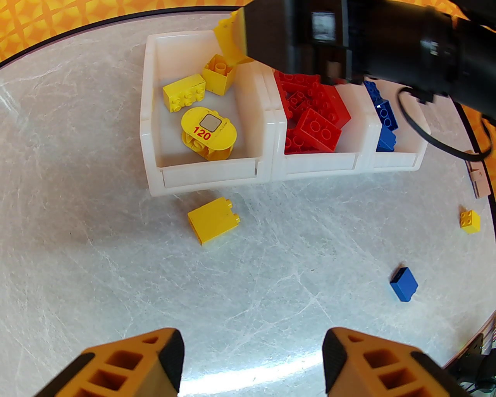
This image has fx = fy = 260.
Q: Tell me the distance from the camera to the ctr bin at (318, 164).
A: 26.9 cm
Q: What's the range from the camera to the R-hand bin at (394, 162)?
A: 30.0 cm
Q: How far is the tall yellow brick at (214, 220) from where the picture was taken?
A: 24.3 cm
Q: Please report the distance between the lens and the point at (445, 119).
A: 43.0 cm
